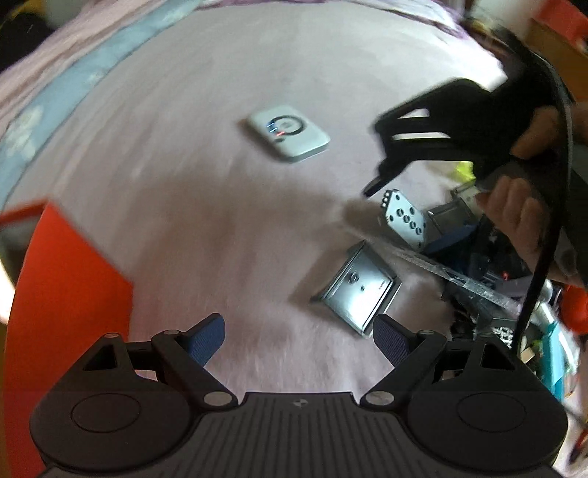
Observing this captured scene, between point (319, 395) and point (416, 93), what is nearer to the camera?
point (319, 395)

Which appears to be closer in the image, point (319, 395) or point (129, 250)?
point (319, 395)

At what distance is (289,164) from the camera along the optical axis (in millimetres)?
280

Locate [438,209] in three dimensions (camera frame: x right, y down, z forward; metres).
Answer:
(0.138, -0.043, 0.248)

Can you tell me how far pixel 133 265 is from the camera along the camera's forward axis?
0.701ft

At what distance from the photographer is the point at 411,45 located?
21.91 inches

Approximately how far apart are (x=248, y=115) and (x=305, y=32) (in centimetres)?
42.5

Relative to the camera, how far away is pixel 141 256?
0.218 metres

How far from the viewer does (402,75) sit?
0.431 m

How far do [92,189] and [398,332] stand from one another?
1.136 ft

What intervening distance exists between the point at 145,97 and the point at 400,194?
1.404 ft

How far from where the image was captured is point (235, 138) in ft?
0.975

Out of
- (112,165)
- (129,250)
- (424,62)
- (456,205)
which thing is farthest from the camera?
(424,62)

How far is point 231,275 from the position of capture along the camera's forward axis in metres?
0.216

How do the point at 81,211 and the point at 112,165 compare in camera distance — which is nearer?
the point at 81,211

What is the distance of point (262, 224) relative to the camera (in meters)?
0.241

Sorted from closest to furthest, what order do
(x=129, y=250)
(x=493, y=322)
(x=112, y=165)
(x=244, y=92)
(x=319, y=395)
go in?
(x=319, y=395) < (x=493, y=322) < (x=129, y=250) < (x=112, y=165) < (x=244, y=92)

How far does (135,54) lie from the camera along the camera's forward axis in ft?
1.615

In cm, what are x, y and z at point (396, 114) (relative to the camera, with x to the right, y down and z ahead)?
(6.5, -9.3, 16.1)

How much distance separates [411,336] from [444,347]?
19 millimetres

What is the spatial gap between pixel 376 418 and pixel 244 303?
164 millimetres

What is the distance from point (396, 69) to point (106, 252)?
1.902 feet

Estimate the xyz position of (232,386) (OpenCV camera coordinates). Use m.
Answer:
(-0.049, 0.096, 0.175)
